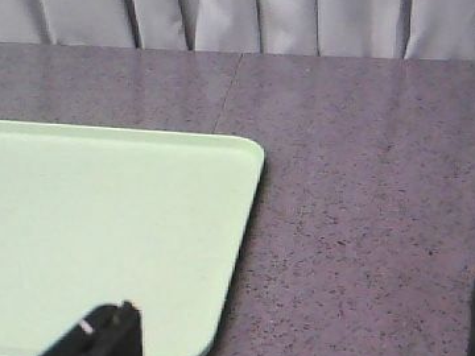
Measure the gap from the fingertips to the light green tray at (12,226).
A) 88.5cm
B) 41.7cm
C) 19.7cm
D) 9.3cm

B

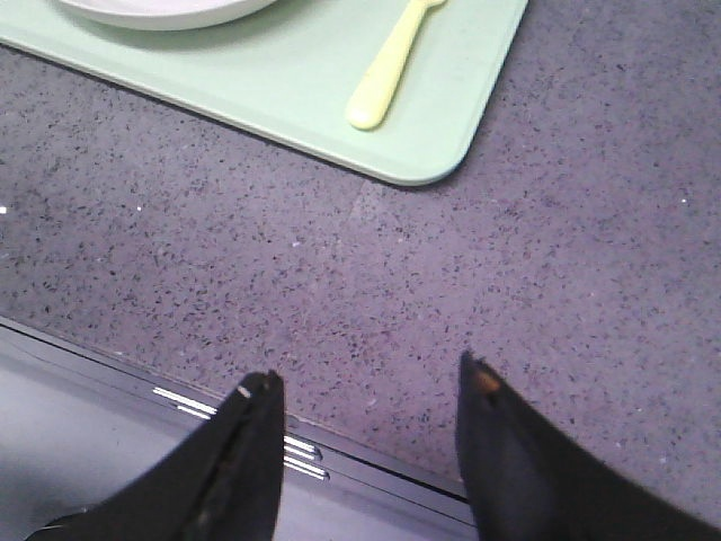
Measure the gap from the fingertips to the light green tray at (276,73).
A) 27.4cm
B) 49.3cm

A

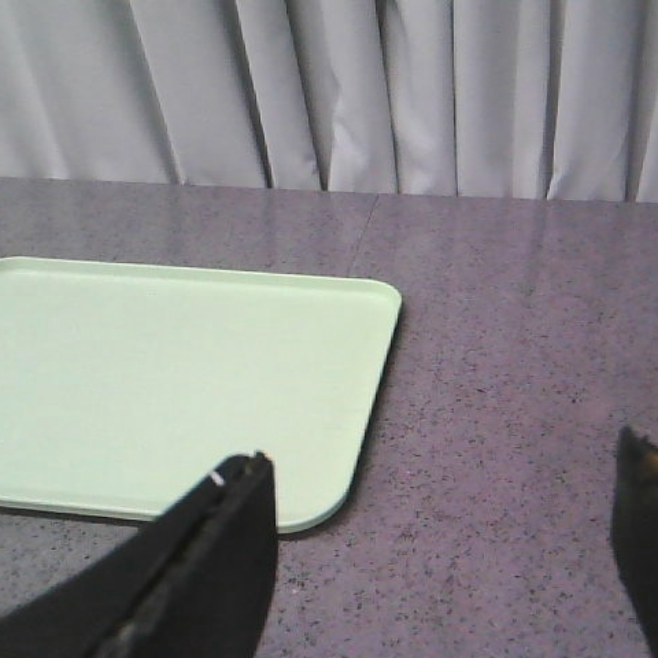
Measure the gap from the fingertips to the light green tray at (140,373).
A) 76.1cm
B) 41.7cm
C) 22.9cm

B

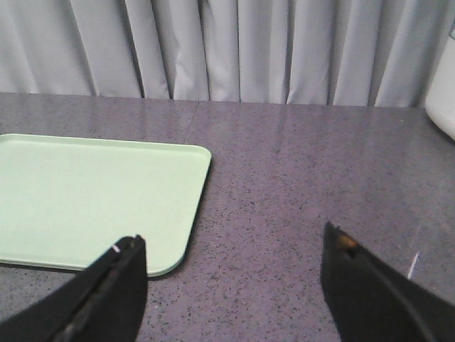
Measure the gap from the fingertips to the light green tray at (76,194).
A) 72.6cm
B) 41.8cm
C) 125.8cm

B

